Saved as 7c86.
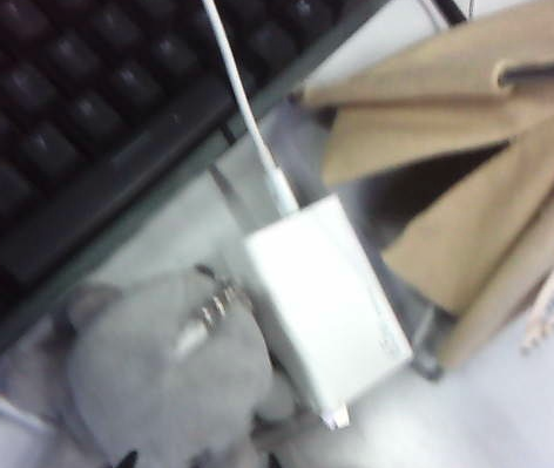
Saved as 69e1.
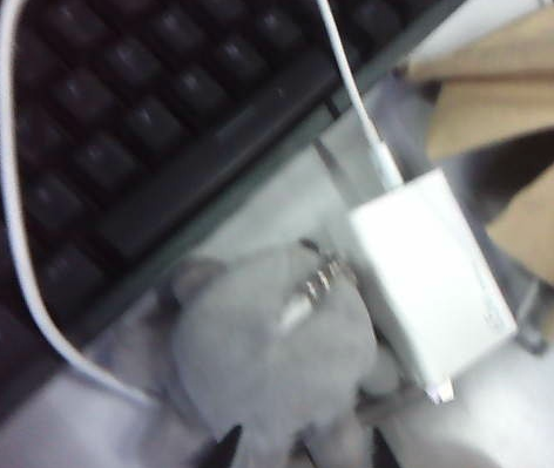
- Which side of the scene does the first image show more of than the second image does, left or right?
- Right
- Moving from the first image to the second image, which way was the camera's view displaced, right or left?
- Left
